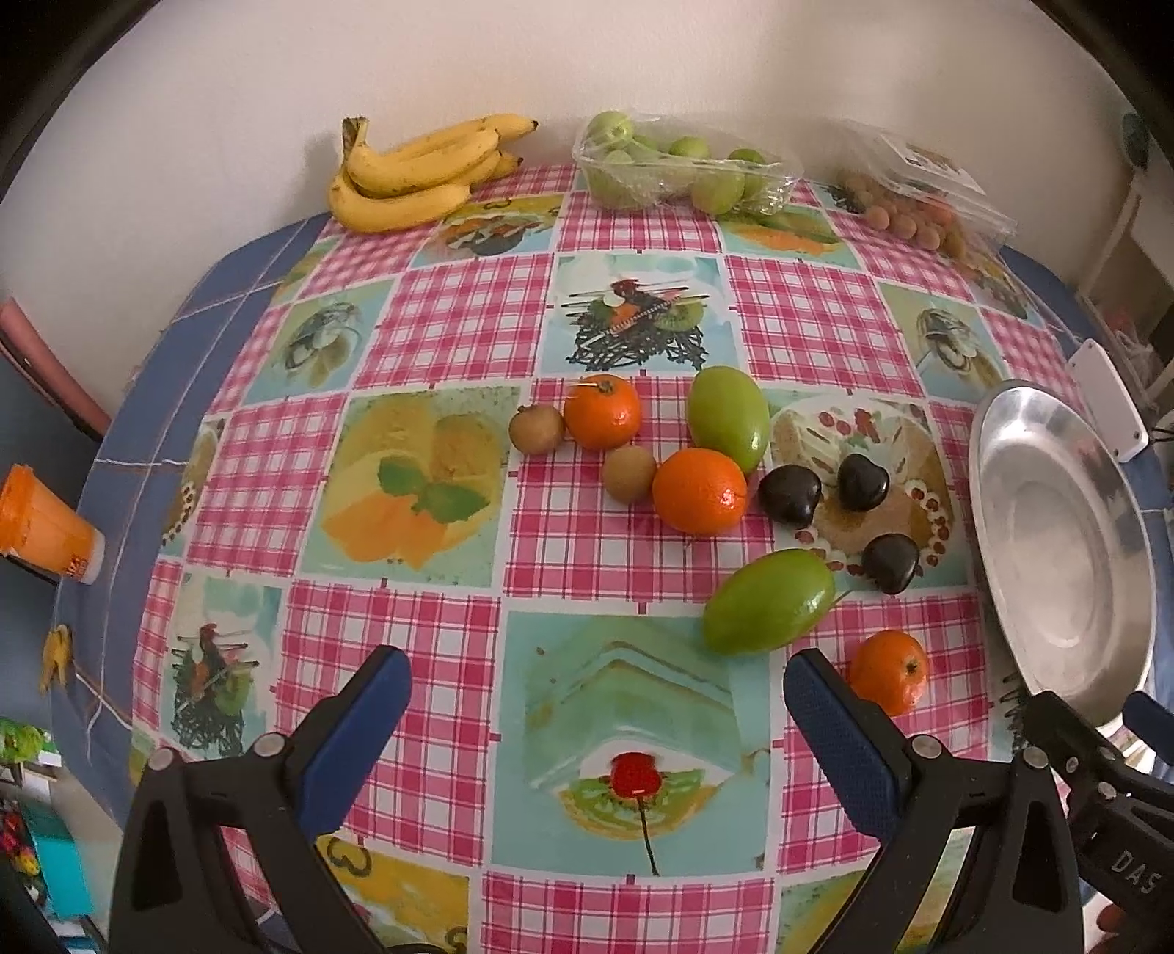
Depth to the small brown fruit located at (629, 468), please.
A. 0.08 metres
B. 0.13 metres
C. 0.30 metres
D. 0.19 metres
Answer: D
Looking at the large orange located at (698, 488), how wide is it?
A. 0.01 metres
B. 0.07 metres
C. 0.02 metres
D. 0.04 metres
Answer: D
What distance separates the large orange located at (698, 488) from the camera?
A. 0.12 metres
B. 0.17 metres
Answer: B
